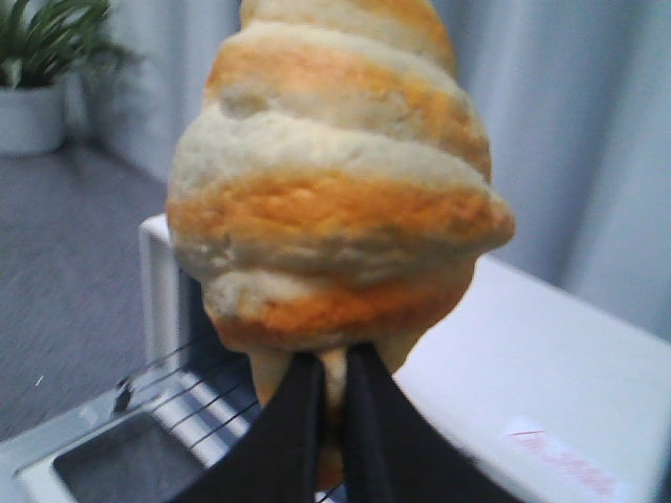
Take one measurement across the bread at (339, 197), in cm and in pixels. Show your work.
Actual span ≈ 7.6 cm
Edges: (179, 260), (487, 140)
Apparent span = √((487 − 179)² + (260 − 140)²) = 331 px
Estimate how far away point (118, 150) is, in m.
1.043
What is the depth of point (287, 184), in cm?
9.8
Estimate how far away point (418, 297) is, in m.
0.109
